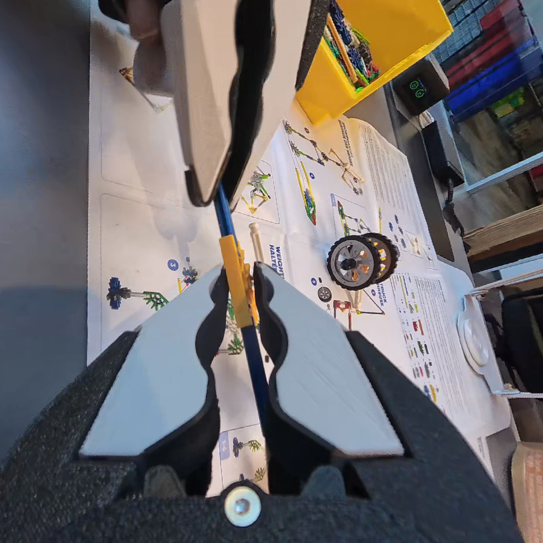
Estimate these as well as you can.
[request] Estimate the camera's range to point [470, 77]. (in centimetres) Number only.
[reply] 444.3
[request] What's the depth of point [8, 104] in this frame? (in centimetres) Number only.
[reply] 15.0
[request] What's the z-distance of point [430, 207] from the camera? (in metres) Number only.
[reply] 0.525
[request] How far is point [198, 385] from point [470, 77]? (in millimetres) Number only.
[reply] 5554
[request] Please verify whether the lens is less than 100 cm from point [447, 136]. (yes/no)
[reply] yes
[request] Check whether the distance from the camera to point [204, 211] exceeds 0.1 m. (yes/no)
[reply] yes
